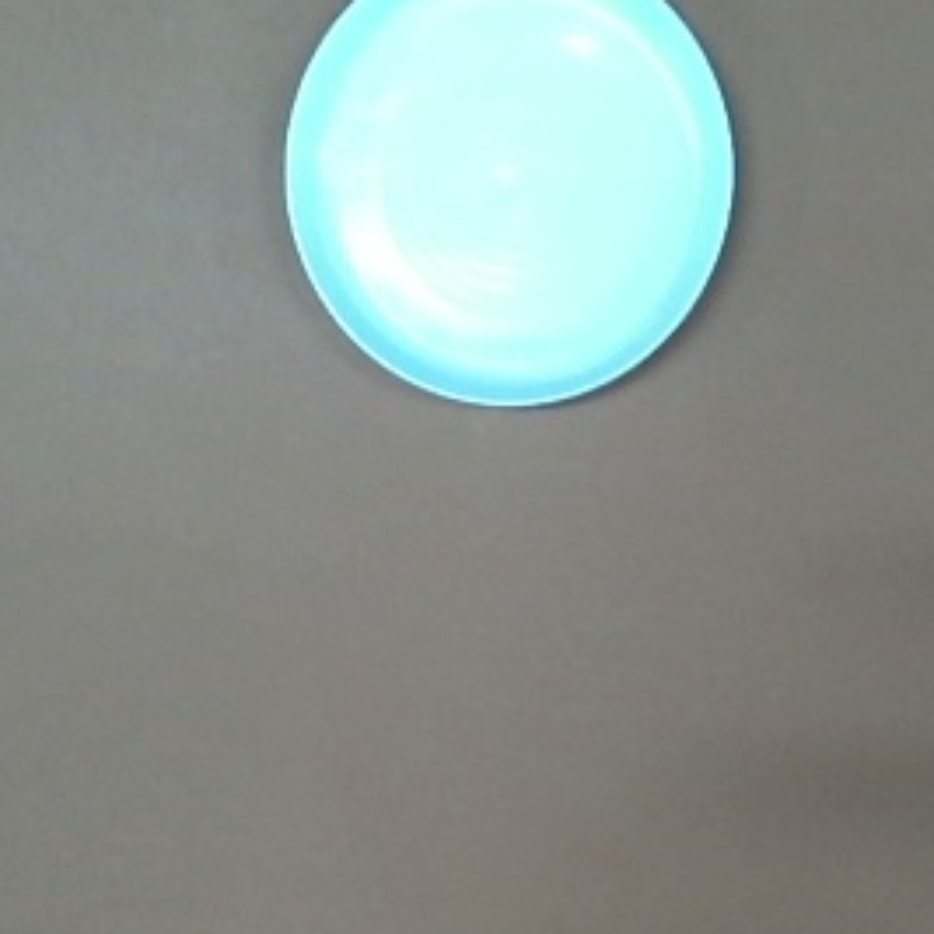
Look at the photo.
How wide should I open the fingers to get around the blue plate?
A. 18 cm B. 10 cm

A.

